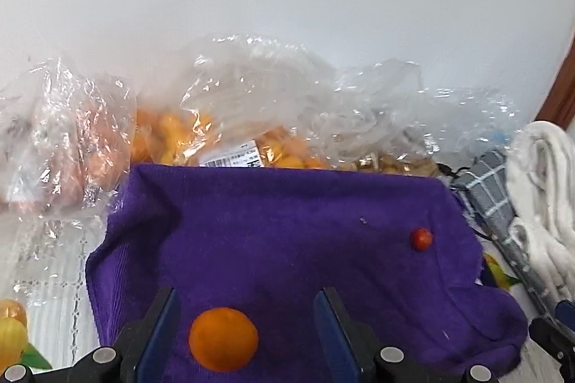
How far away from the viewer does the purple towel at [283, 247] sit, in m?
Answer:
0.265m.
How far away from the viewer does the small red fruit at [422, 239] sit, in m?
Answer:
0.274m.
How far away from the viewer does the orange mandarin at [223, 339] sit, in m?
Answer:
0.173m.
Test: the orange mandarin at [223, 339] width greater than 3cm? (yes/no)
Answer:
Yes.
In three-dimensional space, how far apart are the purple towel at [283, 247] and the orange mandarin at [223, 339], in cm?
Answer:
11.1cm.
